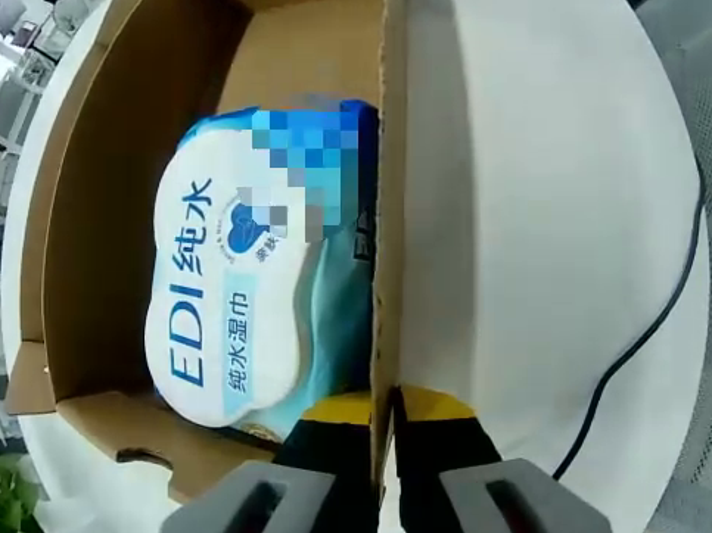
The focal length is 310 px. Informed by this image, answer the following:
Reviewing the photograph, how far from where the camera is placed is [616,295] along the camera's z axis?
0.372 feet

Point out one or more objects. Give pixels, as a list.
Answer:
- shoe box [389,159]

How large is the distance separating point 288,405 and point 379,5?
23.2 cm

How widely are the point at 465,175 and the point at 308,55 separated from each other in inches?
4.94

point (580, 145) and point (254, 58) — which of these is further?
point (254, 58)

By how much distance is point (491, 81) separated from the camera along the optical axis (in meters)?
0.136

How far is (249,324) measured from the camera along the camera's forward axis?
0.090 meters

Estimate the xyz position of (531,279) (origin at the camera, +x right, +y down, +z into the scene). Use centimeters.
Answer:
(8.0, 0.6, 12.6)

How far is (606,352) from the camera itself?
11.3 centimetres

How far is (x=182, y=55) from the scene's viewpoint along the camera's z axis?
14.7 centimetres

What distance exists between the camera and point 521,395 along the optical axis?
123 mm

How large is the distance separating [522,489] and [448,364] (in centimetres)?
8.8

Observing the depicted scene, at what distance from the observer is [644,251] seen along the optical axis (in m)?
0.110

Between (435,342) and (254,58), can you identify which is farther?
(254,58)

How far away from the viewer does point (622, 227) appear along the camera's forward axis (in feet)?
0.375

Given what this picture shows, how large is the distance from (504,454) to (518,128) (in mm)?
166

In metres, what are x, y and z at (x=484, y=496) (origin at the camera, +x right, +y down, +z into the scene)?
(0.025, 0.047, 0.046)

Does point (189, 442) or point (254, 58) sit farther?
point (254, 58)
